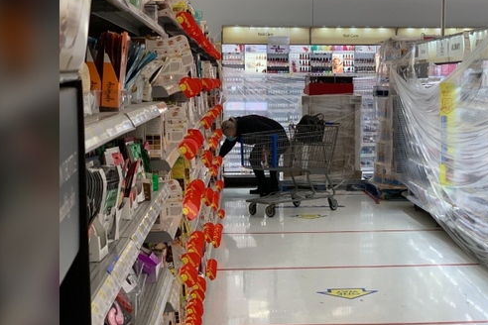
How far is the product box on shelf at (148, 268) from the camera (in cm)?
283.0
